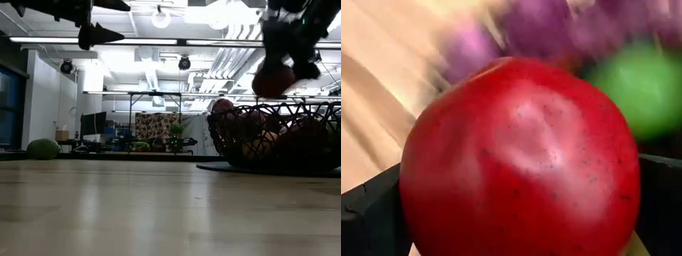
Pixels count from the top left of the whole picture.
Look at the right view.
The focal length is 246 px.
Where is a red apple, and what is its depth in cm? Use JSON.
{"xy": [522, 157], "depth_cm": 6.3}
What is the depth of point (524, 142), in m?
0.065
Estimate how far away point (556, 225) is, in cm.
6.0
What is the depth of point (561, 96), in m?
0.072
